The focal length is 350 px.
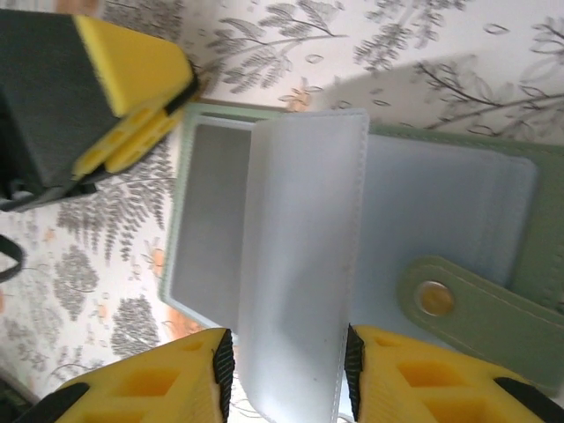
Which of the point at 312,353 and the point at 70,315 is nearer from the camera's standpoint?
the point at 312,353

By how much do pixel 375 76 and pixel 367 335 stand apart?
0.284 feet

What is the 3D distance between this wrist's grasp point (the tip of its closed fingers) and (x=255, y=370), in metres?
0.03

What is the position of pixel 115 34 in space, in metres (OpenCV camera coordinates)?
(-0.059, -0.061, 0.118)

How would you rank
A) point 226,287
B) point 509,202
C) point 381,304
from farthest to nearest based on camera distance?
point 226,287 > point 381,304 > point 509,202

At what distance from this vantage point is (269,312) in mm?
106

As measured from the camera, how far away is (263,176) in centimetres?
10.8

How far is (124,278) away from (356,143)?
18.8cm

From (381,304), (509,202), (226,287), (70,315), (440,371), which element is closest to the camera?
(440,371)

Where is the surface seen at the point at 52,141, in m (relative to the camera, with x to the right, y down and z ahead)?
(-0.078, -0.024, 0.115)

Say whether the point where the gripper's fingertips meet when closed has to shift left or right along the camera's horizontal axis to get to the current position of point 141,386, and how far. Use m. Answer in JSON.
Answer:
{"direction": "left", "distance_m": 0.031}

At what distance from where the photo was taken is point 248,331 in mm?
118

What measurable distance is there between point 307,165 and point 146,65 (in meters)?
0.08

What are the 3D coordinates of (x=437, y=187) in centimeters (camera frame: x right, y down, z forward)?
(4.7, -0.7, 10.4)

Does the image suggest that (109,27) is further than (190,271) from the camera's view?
No

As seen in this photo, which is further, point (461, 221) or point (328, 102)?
point (328, 102)

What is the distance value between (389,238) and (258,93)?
84 mm

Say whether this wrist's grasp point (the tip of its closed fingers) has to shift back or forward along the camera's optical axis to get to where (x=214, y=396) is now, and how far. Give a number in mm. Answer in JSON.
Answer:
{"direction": "back", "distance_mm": 19}

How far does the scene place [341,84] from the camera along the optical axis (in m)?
0.13

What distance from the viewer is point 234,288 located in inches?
5.83

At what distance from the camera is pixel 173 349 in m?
0.08

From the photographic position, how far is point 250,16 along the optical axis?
0.15 metres

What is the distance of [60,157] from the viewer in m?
0.12

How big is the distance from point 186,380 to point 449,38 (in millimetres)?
118

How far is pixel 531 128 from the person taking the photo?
0.09 metres

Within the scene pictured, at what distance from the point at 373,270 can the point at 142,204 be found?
0.15 m

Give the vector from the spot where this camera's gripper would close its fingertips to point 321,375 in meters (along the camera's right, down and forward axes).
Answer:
(0.009, 0.011, 0.004)
